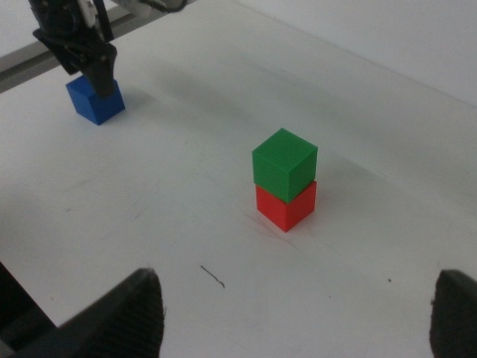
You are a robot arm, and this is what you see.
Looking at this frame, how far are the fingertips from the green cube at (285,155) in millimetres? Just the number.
346
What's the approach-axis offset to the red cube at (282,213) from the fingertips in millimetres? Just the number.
360
